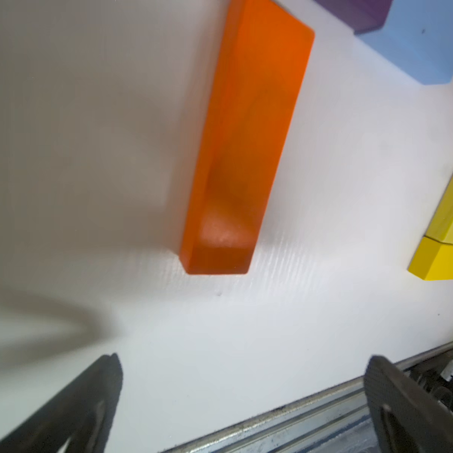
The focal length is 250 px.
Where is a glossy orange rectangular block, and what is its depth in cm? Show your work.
Pixel: (246, 137)
Opposite edges: (202, 131), (283, 148)
Apparent size = √((283 - 202)² + (148 - 131)²) = 83 px
Actual size ≈ 3.1 cm
Distance = focal length · actual size / apparent size = 250 · 3.1 / 83 = 9.3 cm
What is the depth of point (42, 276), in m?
0.086
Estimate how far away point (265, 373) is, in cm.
16.8
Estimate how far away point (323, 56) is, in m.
0.105
